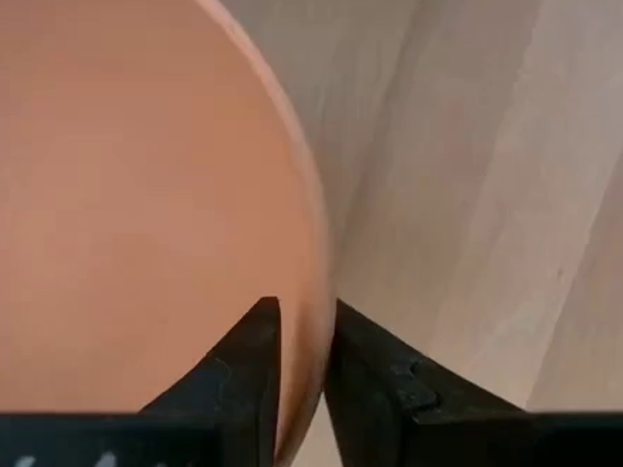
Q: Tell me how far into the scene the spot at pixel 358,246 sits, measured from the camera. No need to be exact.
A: 20 centimetres.
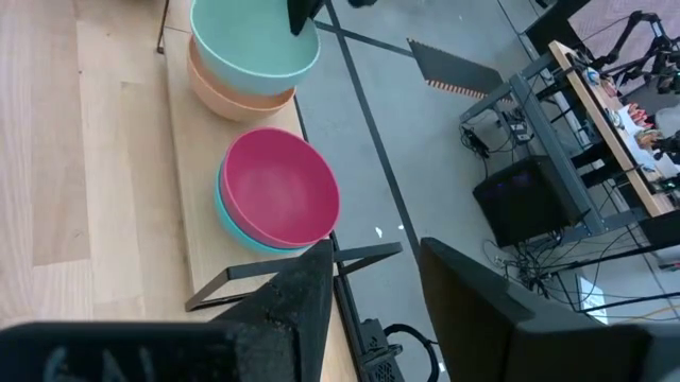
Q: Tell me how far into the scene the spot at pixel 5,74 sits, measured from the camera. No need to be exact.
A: 41 centimetres.
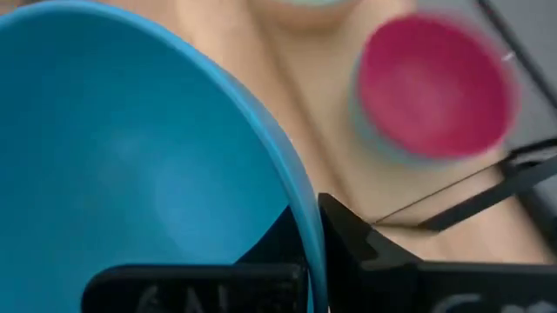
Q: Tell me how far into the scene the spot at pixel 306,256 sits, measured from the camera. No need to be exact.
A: 6 centimetres.
